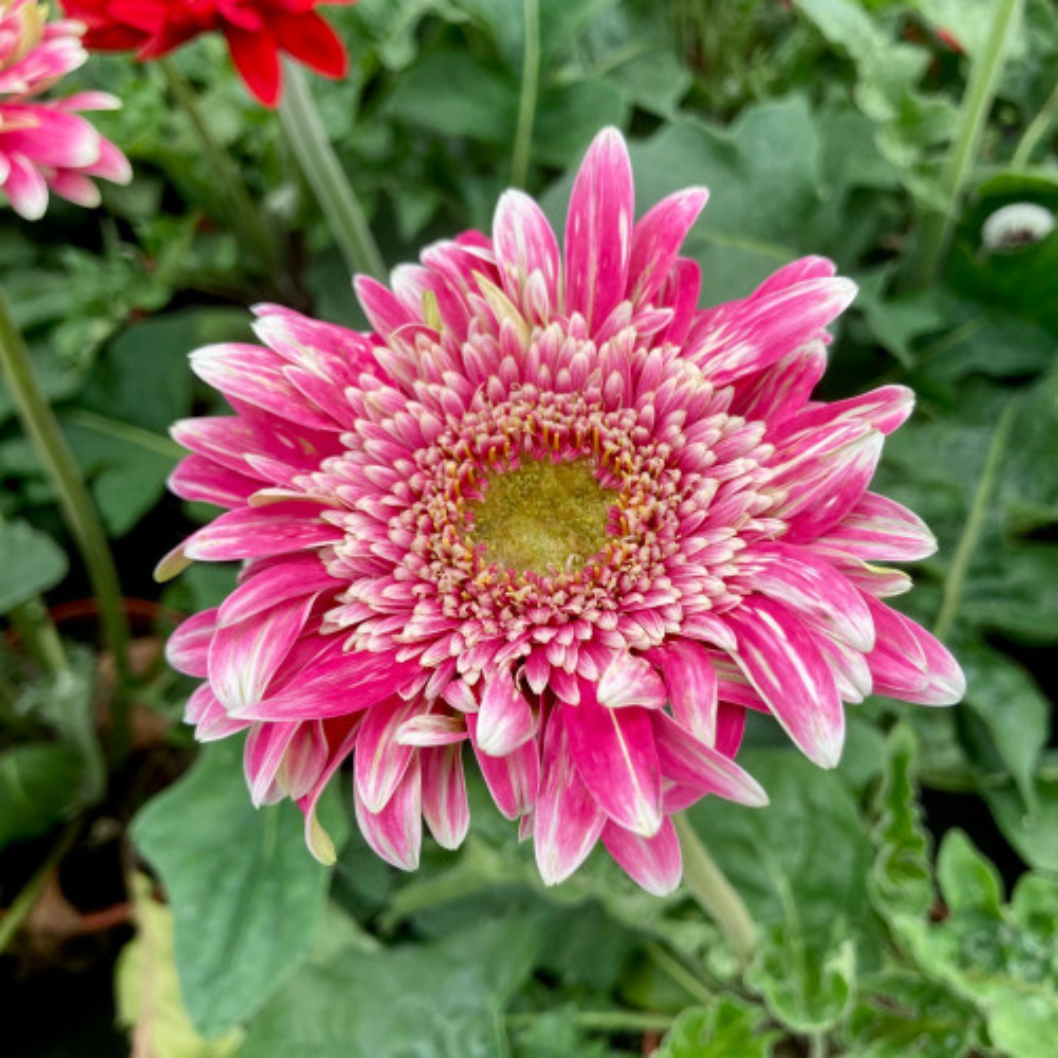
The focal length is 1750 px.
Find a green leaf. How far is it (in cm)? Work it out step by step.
Location: (231, 887)
Edge pixels: (210, 745), (250, 1014)
Apparent size = √((250 - 210)² + (1014 - 745)²) = 272 px
Actual size ≈ 4.1 cm
Distance = focal length × actual size / apparent size = 1750 × 4.1 / 272 = 26.4 cm
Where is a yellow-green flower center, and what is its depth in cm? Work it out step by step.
Location: (542, 517)
Edge pixels: (475, 530), (612, 502)
Apparent size = √((612 - 475)² + (530 - 502)²) = 140 px
Actual size ≈ 1.9 cm
Distance = focal length × actual size / apparent size = 1750 × 1.9 / 140 = 23.8 cm
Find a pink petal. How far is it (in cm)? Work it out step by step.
Location: (599, 229)
Edge pixels: (589, 333), (610, 130)
Apparent size = √((610 - 589)² + (333 - 130)²) = 204 px
Actual size ≈ 2.6 cm
Distance = focal length × actual size / apparent size = 1750 × 2.6 / 204 = 22.3 cm
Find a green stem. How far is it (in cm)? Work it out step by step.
Location: (974, 525)
Edge pixels: (938, 637), (1012, 400)
Apparent size = √((1012 - 938)² + (637 - 400)²) = 248 px
Actual size ≈ 4.3 cm
Distance = focal length × actual size / apparent size = 1750 × 4.3 / 248 = 30.3 cm
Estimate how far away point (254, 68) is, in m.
0.25
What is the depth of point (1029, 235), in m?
0.29
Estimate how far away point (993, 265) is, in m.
0.29
